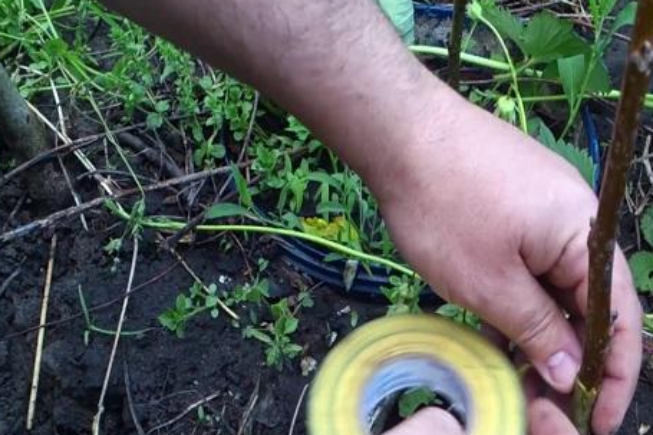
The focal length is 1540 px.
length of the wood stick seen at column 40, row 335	9 centimetres.
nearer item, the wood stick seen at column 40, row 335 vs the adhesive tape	The adhesive tape.
